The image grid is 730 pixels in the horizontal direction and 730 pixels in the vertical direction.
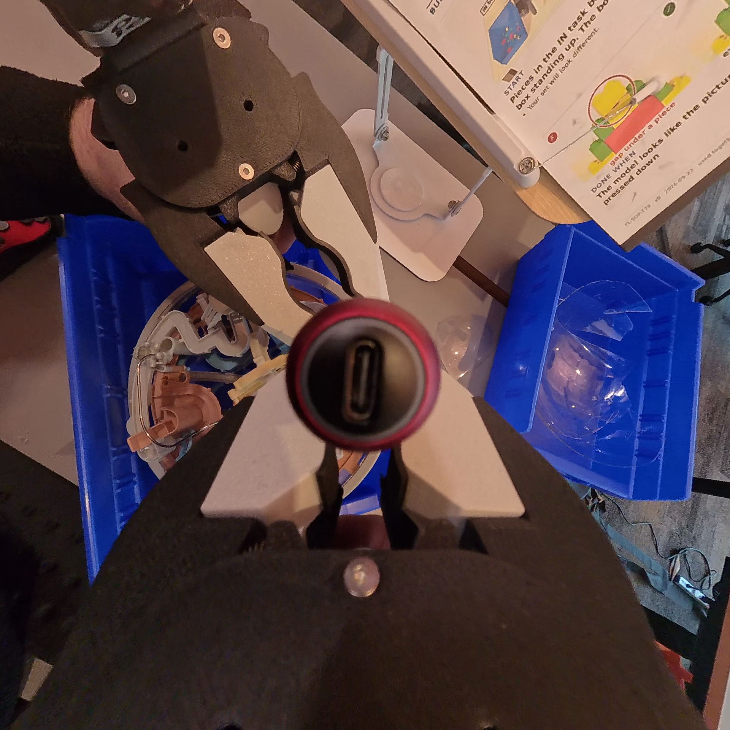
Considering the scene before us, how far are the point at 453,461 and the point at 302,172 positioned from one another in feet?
0.456

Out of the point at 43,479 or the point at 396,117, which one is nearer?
the point at 43,479

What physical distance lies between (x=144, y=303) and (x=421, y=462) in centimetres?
34.3

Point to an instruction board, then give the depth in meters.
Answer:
[592,99], 0.225 meters

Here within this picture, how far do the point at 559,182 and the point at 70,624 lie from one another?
52.5 centimetres

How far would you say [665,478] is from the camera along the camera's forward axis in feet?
1.140

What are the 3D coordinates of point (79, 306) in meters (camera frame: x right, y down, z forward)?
(-0.204, -0.042, 0.219)

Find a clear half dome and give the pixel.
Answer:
[462, 340]

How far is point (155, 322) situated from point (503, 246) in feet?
1.467

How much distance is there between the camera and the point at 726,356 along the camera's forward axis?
6.701 feet

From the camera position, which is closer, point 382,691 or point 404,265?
point 382,691

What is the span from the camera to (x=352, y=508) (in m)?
0.282

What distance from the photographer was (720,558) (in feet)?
5.782

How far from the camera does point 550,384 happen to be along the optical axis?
0.379 m

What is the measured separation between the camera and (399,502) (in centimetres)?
7.7

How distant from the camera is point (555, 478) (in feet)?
0.229

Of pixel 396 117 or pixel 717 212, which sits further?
pixel 717 212

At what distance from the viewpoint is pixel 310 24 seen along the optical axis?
0.423m

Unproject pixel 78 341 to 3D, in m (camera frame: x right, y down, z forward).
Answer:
(-0.197, -0.016, 0.211)
